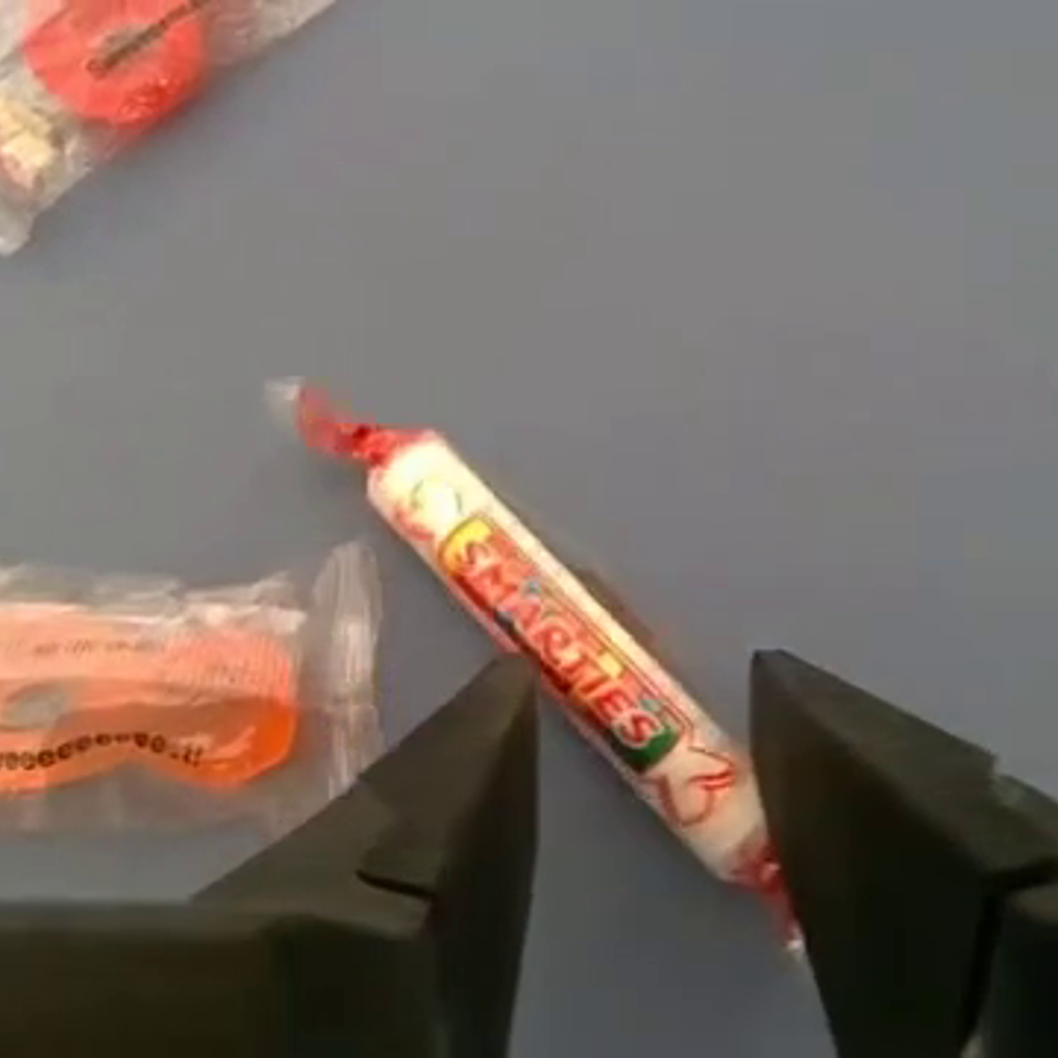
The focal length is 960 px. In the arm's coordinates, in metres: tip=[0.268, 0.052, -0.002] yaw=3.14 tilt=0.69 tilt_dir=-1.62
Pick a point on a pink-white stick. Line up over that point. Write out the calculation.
Pink-white stick: at (556, 662)
Going straight down, the gripper lands at: (634, 707)
Offset right in the picture ~ -0.009 m
Offset up in the picture ~ 0.005 m
Picture right, in the arm's axes = (cos(yaw), sin(yaw)) = (cos(3.14), sin(3.14)) = (-1.000, 0.002)
Picture up, in the arm's axes = (-sin(yaw), cos(yaw)) = (-0.002, -1.000)
Move = offset right * picture right + offset up * picture up = -0.009 * (-1.000, 0.002) + 0.005 * (-0.002, -1.000) = (0.009, -0.005) m
Target = tip + move = (0.268, 0.052) + (0.009, -0.005) = (0.277, 0.047) m
Distance to move = sqrt(0.009**2 + (-0.005)**2) = 0.010 m
Lined up before moving (within 0.02 m)? 0.010 < 0.02, so yes
